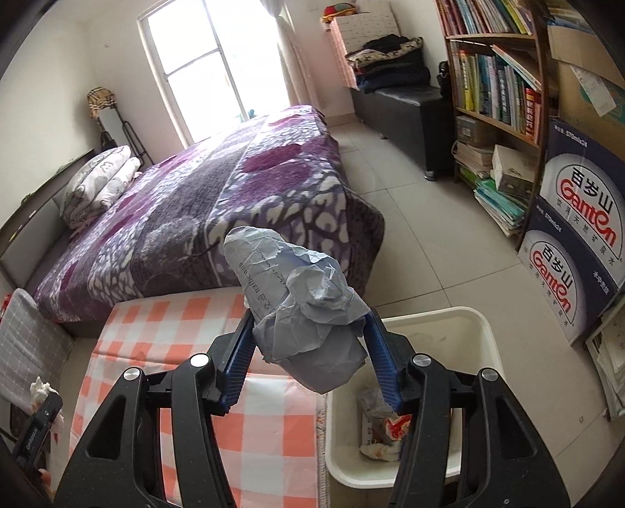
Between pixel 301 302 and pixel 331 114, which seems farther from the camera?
pixel 331 114

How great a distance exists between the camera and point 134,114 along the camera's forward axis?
1747mm

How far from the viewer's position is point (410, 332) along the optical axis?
0.317 metres

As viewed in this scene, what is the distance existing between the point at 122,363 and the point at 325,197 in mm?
537

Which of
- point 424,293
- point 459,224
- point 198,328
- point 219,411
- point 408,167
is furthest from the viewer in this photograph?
point 408,167

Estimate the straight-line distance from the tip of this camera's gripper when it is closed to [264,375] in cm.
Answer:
23.2

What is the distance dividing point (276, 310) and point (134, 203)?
119.1 cm

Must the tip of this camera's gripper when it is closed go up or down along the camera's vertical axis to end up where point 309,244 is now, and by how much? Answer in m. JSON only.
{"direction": "up", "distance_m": 0.054}

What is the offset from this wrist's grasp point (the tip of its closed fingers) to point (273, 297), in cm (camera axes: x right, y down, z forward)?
(-1.8, -1.9, -2.8)

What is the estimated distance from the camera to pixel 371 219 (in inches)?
18.10

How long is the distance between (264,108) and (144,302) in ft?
7.474

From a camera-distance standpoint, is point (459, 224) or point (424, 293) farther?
point (459, 224)

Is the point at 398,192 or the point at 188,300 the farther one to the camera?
the point at 398,192

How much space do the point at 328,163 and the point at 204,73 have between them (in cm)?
228.9

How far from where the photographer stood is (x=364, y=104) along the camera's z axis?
154.6 centimetres

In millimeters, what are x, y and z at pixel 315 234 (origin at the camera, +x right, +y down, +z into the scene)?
(6, -35, 414)

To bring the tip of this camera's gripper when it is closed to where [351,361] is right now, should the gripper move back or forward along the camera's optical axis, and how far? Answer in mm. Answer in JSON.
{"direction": "back", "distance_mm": 32}

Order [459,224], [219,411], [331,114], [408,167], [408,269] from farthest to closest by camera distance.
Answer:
1. [331,114]
2. [408,167]
3. [459,224]
4. [408,269]
5. [219,411]

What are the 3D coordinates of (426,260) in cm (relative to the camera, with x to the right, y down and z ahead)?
(35.5, 1.5, 69.5)

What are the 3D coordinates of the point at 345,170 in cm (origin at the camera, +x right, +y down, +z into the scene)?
(18.8, -47.9, 129.4)

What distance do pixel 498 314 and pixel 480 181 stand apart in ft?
1.613

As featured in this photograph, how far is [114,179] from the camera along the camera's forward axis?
126.7cm

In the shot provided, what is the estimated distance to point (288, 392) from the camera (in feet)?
0.908

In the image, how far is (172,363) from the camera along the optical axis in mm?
328

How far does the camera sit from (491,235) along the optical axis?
0.680m

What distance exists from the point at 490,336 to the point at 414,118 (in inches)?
36.87

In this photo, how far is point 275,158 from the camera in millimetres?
625
